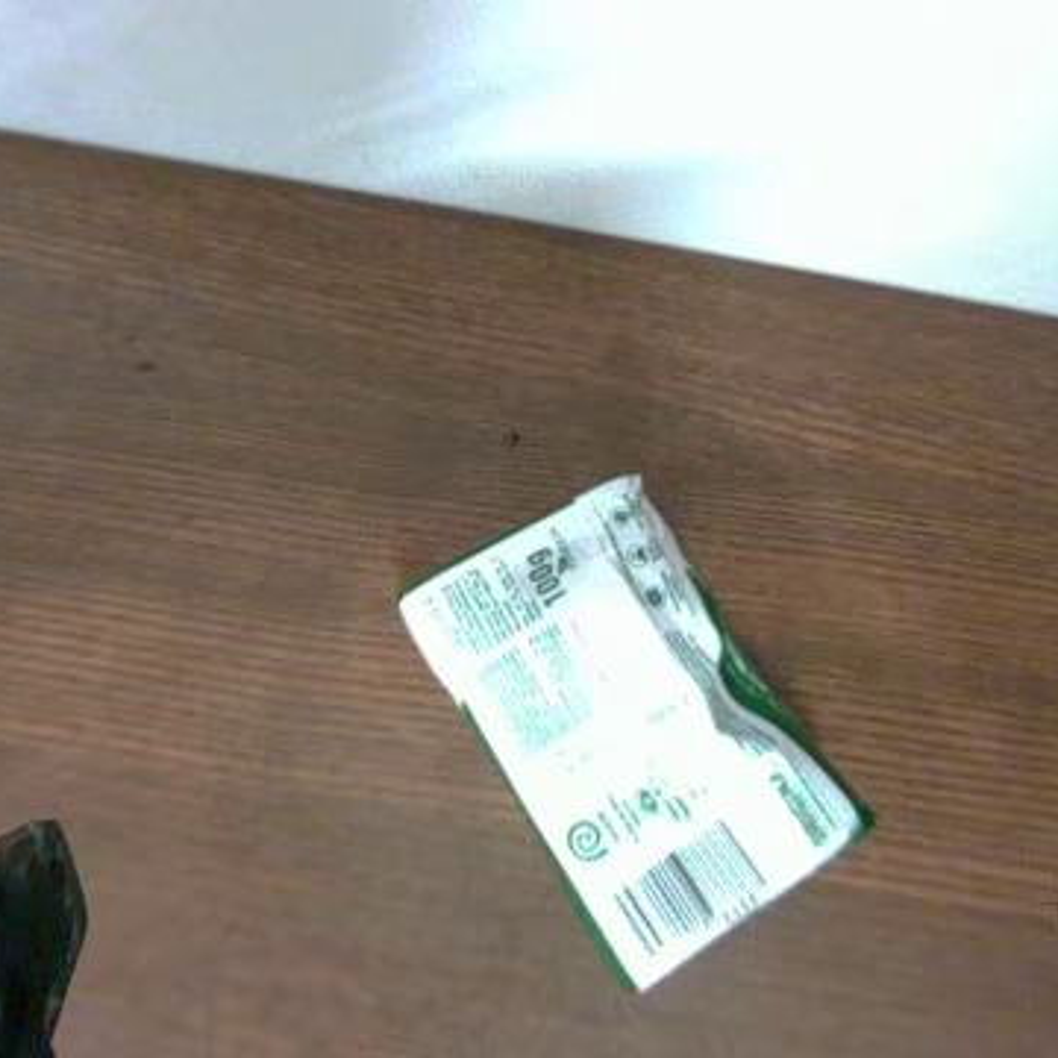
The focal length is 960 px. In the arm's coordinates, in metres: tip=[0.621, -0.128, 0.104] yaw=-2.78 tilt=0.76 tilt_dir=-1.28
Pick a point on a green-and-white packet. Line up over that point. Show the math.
Green-and-white packet: pixel (686, 806)
Spot straight below the gripper: (501, 864)
Offset right in the picture ≈ 0.033 m
Offset up in the picture ≈ 0.010 m
Picture right, in the arm's axes = (cos(yaw), sin(yaw)) = (cos(-2.78), sin(-2.78)) = (-0.935, -0.354)
Picture up, in the arm's axes = (-sin(yaw), cos(yaw)) = (0.354, -0.935)
Move = offset right × picture right + offset up × picture up = 0.033 × (-0.935, -0.354) + 0.010 × (0.354, -0.935) = (-0.027, -0.021) m
New position = tip + move = (0.621, -0.128) + (-0.027, -0.021) = (0.594, -0.149) m
Distance to move = √((-0.027)² + (-0.021)²) = 0.034 m
Lined up before moving (within 0.02 m)? 0.034 ≥ 0.02, so no
